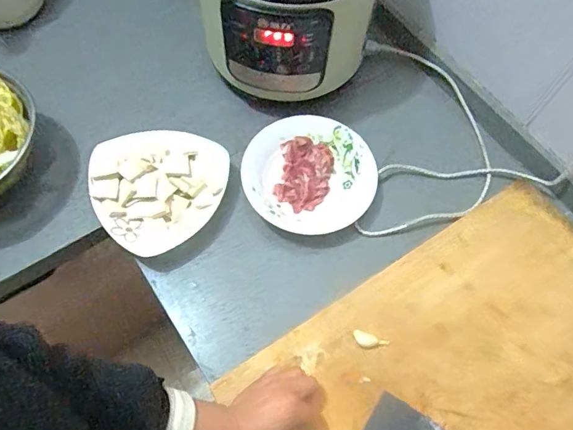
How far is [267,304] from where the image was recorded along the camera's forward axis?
2.069 ft

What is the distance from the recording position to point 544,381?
22.15 inches

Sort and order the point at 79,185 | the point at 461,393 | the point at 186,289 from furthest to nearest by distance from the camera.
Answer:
the point at 79,185, the point at 186,289, the point at 461,393

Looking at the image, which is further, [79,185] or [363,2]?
[79,185]

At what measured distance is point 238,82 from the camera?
27.37 inches

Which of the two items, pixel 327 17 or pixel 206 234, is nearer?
pixel 327 17

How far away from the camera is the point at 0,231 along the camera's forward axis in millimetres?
650

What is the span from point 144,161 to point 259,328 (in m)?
0.284

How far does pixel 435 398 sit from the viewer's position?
0.558m

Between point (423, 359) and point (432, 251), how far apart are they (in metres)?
0.148

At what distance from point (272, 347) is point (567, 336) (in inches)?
15.03

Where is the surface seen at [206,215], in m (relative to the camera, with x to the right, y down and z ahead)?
(-0.113, 0.000, 0.644)

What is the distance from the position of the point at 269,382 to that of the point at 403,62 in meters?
0.574

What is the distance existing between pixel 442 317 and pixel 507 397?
0.118m

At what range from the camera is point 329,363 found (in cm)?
57.3

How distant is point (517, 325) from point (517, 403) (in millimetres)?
97

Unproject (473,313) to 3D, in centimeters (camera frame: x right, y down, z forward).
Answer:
(25.0, 13.1, 60.6)

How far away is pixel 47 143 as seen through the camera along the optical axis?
2.273 ft

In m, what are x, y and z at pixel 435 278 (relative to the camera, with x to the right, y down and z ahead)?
(0.204, 0.088, 0.623)

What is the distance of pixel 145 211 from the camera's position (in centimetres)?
64.2

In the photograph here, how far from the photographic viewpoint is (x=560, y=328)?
593mm

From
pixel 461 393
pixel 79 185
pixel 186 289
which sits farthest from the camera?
pixel 79 185
